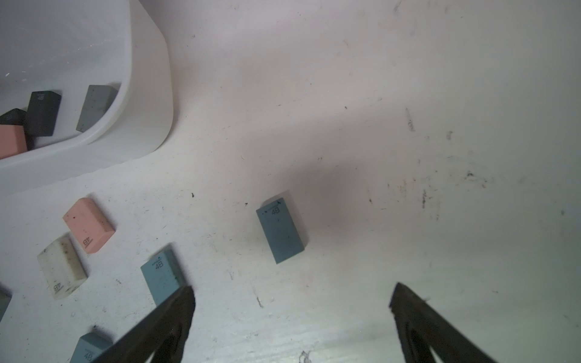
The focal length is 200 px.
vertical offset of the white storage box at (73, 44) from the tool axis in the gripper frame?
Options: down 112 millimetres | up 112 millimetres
up 112 millimetres

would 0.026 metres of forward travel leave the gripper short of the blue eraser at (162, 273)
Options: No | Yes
Yes

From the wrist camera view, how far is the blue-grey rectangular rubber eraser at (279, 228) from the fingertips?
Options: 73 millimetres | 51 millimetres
73 millimetres

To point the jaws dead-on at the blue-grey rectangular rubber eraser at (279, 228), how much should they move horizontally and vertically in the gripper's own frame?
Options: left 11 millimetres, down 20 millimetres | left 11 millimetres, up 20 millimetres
left 11 millimetres, down 20 millimetres

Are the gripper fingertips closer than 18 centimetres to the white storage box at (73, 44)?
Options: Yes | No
No

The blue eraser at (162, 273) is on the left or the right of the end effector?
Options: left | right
left

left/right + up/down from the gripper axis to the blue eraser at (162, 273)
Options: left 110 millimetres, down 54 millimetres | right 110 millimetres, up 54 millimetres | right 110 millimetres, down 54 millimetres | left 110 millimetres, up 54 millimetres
left 110 millimetres, down 54 millimetres

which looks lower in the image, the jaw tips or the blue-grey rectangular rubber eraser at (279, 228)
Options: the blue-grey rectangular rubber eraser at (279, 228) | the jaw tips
the jaw tips

